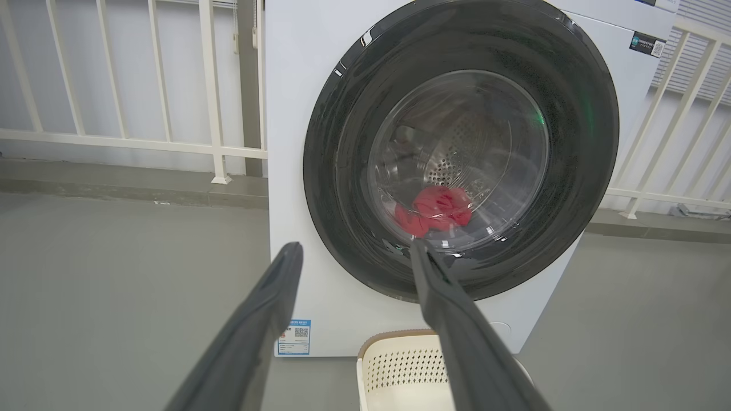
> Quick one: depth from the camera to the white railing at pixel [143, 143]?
1.095 metres
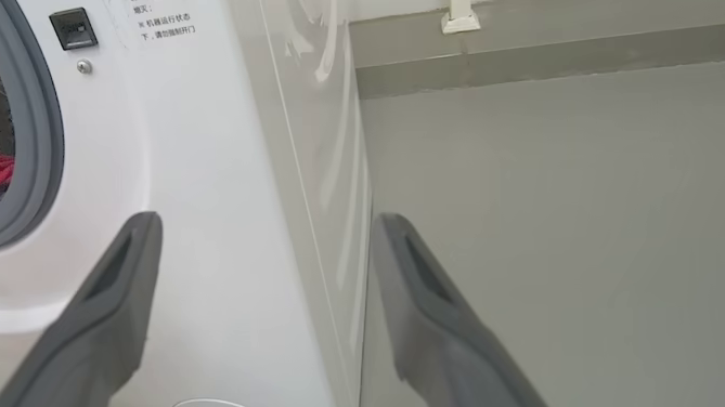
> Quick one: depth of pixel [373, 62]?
1.011 metres
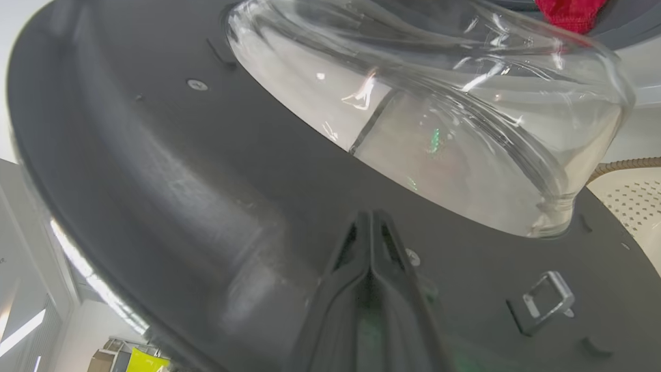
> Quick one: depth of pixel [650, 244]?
0.429 metres
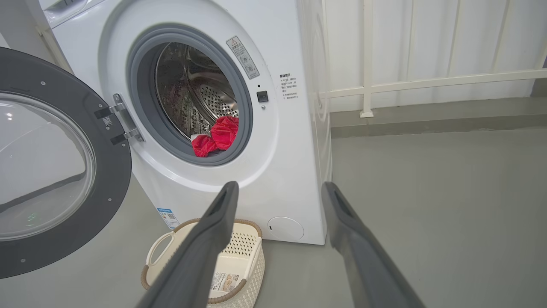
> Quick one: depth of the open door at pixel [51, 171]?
0.419 metres
